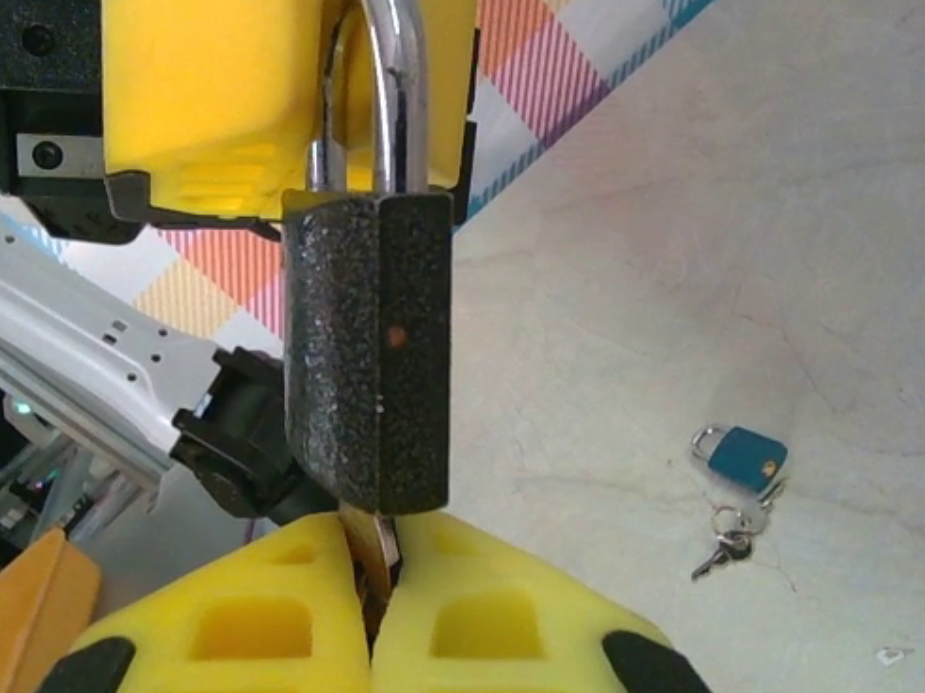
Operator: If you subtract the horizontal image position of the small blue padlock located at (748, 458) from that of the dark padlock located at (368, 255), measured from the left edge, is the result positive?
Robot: No
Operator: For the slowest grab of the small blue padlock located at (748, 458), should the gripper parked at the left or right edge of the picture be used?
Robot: Left
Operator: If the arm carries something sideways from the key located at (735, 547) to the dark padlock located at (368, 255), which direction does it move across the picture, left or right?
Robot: Left
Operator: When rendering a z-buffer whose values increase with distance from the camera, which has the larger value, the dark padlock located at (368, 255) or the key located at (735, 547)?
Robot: The key
